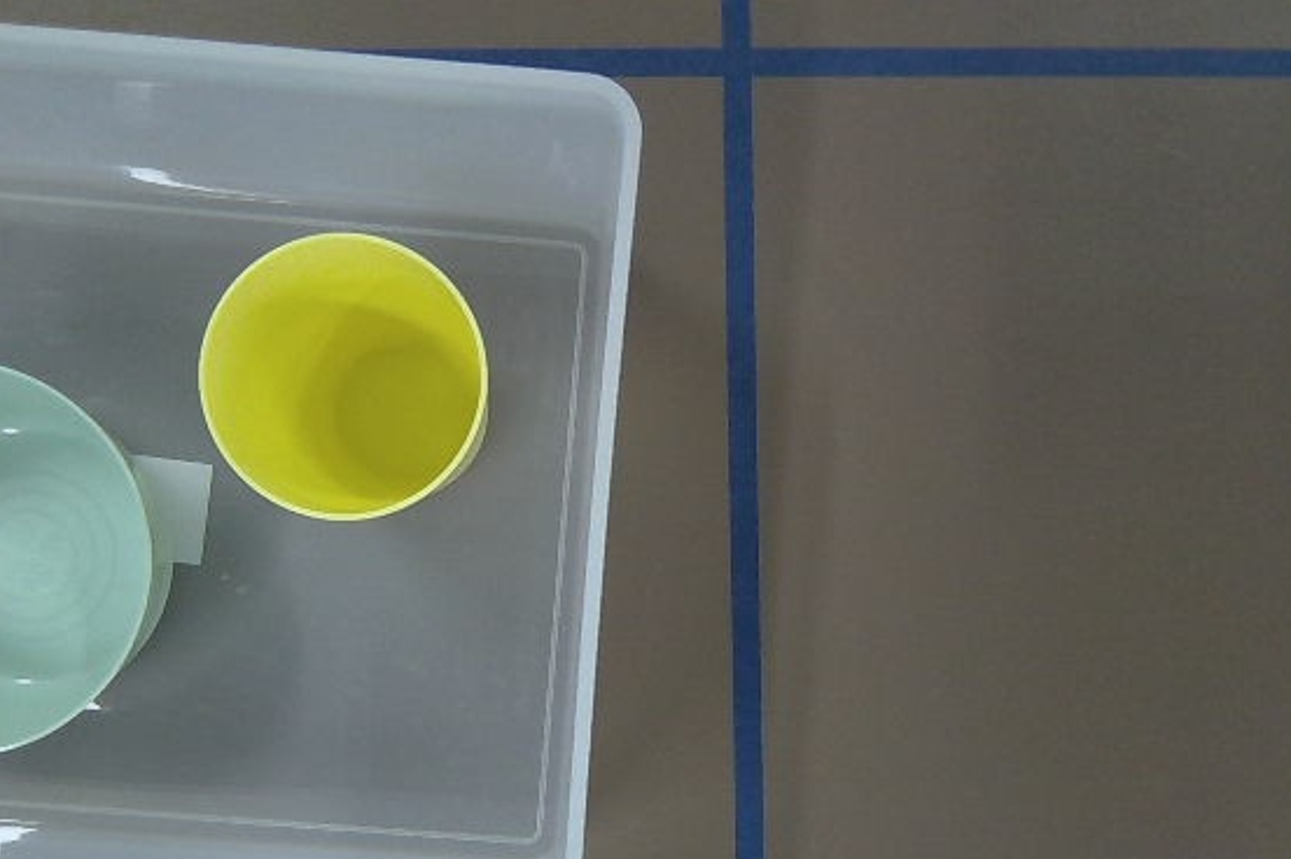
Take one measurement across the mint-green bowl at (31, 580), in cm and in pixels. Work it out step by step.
Actual size ≈ 11.0 cm
Opposite edges: (35, 379), (35, 738)
Size in the image = 738 - 379 = 359 px
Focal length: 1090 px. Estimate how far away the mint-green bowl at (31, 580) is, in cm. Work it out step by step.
Depth = focal length × actual size / size in the image = 1090 × 11.0 / 359 = 33.4 cm
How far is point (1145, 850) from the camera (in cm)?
38.1
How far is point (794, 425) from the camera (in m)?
0.376
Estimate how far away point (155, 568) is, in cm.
34.0
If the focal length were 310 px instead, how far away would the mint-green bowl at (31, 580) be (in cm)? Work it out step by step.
Depth = focal length × actual size / size in the image = 310 × 11.0 / 359 = 9.5 cm
